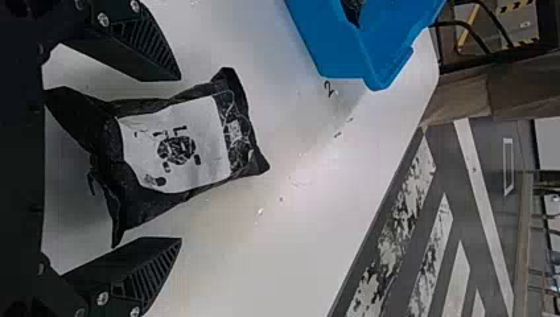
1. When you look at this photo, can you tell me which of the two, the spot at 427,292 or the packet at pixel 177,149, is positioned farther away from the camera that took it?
The spot at 427,292
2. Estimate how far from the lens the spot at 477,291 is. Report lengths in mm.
About 3571 mm
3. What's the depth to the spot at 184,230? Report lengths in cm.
About 21.5 cm
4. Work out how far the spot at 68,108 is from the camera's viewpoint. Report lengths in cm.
About 15.6 cm
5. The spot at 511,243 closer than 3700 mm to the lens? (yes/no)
No
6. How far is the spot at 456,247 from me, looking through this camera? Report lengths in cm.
About 307.7 cm
